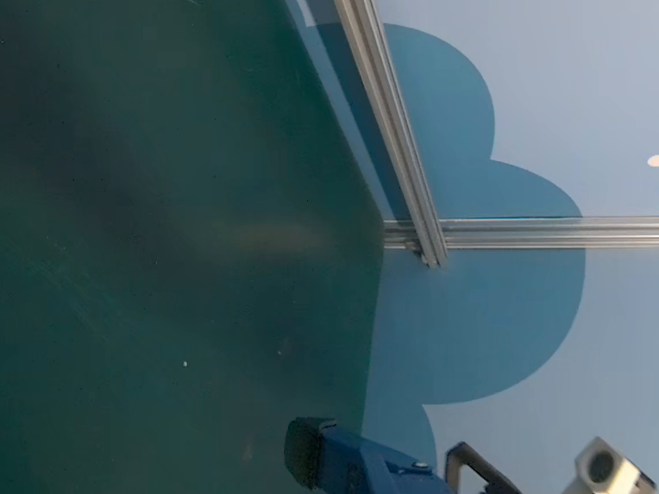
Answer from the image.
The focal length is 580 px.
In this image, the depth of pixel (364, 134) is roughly 74.9 centimeters.
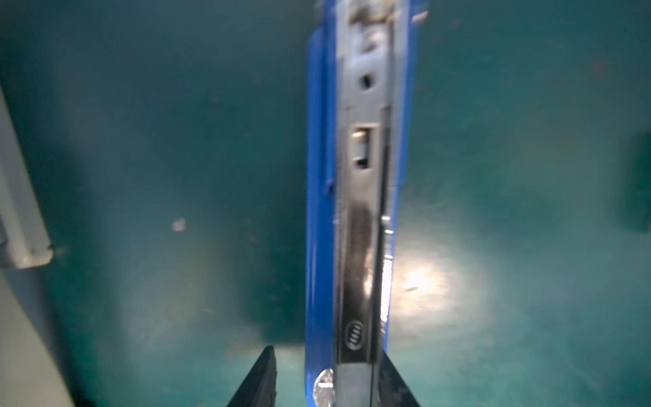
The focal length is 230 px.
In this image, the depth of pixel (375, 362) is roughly 6.9 centimeters.
